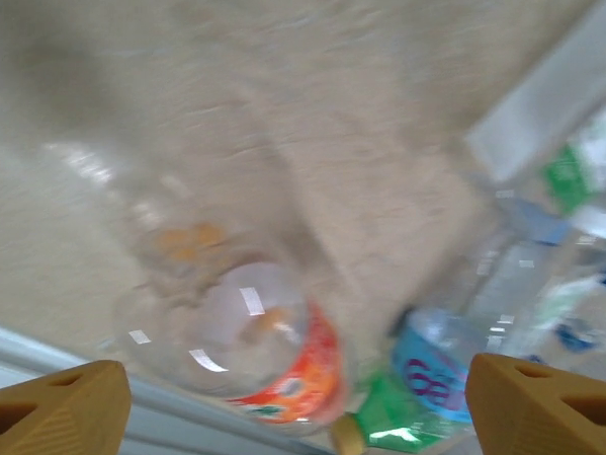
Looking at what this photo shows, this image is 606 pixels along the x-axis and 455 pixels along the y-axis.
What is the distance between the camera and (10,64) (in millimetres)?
100

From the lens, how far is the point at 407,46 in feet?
0.481

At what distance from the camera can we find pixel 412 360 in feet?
0.856

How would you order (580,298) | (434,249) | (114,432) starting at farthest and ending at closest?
(580,298), (434,249), (114,432)

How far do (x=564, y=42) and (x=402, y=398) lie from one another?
9.94 inches

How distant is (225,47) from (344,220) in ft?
0.327

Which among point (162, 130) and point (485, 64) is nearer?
point (162, 130)

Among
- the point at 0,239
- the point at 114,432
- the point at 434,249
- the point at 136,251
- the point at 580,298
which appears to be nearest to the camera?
the point at 114,432

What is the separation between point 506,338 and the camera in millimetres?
287

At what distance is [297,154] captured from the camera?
0.514 feet

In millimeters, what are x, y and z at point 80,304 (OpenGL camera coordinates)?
(-91, -32, -158)

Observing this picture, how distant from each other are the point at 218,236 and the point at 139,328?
0.052 m

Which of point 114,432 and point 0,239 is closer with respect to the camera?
point 114,432

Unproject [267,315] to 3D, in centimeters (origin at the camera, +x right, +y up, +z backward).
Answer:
(-1.3, -3.1, -13.9)

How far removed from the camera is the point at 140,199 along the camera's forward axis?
0.139 metres

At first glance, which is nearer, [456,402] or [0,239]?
[0,239]

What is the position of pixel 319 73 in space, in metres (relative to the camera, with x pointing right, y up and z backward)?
(0.006, 0.054, -0.138)

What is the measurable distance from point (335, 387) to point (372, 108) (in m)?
0.119

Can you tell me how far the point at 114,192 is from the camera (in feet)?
0.439

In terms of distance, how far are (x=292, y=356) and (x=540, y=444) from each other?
0.087 m

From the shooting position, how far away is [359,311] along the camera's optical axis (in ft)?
0.834

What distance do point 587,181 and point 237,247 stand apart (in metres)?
0.158

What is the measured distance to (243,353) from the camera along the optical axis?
133 mm
